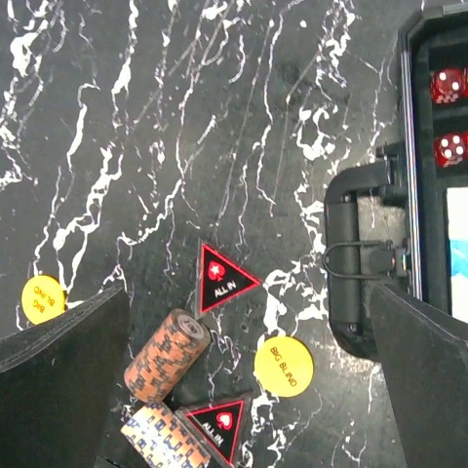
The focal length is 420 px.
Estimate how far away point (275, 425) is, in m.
0.343
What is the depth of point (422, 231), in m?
0.268
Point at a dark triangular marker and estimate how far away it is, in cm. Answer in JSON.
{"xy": [225, 282], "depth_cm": 34.8}
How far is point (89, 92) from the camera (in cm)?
39.7
